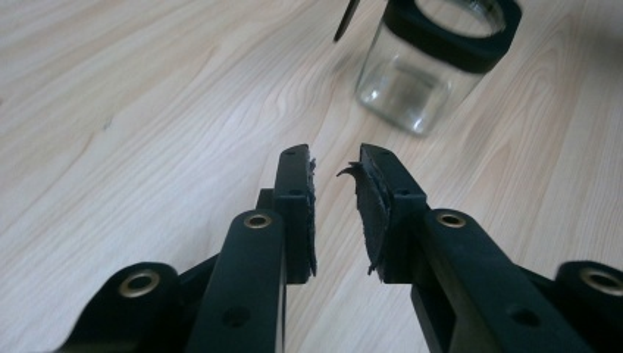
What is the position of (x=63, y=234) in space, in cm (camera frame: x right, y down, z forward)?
(-13.7, 3.2, 17.4)

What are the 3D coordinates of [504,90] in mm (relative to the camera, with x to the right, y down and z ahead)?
(174, -78, 286)

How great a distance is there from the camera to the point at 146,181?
0.196 meters

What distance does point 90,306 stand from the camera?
2.14 inches

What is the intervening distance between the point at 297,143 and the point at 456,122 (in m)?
0.133

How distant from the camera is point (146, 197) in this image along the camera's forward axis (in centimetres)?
19.2

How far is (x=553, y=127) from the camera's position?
273 millimetres

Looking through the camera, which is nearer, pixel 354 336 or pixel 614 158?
pixel 354 336

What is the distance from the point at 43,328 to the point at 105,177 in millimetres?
84

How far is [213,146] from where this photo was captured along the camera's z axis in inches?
8.48

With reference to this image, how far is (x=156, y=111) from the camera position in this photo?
0.222 m

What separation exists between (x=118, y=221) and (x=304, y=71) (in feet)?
0.566

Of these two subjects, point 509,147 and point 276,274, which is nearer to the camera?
point 276,274

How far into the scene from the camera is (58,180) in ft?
0.617

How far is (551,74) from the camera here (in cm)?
30.7

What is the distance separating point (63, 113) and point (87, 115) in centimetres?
1.4

